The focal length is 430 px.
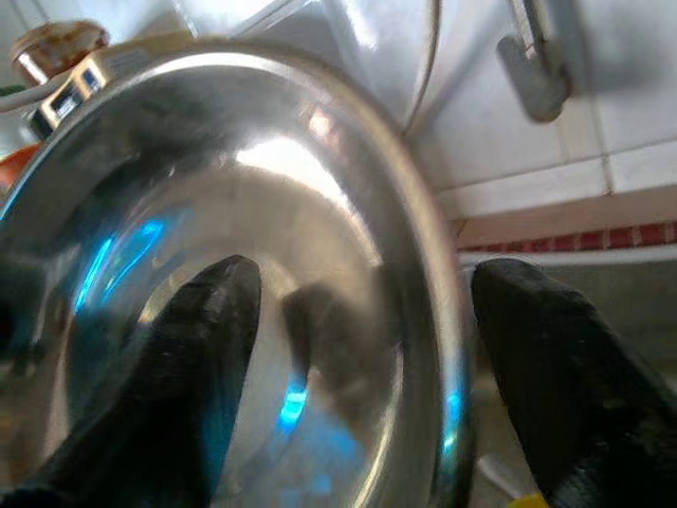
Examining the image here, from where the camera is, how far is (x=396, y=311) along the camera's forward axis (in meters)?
0.102

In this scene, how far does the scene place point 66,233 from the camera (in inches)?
6.14

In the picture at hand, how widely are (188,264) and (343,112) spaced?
0.284 feet

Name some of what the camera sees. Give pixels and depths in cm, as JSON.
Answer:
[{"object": "bowl", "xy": [266, 212], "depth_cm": 13.7}]

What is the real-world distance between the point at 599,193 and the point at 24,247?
419mm

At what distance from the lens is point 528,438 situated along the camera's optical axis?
0.069m

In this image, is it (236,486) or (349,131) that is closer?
(349,131)

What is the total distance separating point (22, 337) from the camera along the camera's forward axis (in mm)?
149

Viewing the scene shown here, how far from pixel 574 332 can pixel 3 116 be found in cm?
61.5

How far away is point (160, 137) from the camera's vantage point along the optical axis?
0.146 meters

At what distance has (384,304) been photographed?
10.6 centimetres

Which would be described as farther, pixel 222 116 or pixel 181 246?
pixel 181 246

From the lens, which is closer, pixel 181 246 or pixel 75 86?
pixel 181 246

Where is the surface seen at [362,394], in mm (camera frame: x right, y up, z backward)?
(6, -38, -109)

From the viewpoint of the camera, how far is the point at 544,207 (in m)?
0.409

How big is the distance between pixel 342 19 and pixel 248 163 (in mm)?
349

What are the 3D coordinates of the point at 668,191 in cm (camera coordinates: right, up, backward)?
(26.7, 4.5, -34.4)

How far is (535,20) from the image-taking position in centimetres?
31.8
